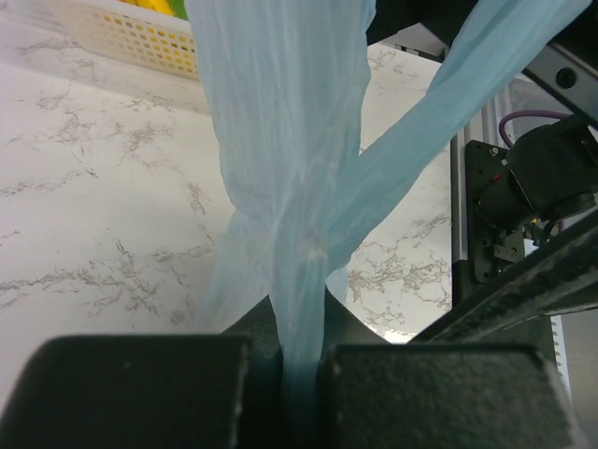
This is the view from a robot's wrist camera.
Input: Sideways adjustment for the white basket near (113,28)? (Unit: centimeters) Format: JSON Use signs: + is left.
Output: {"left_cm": 18.7}
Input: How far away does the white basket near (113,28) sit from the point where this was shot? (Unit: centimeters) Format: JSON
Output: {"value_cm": 35.8}
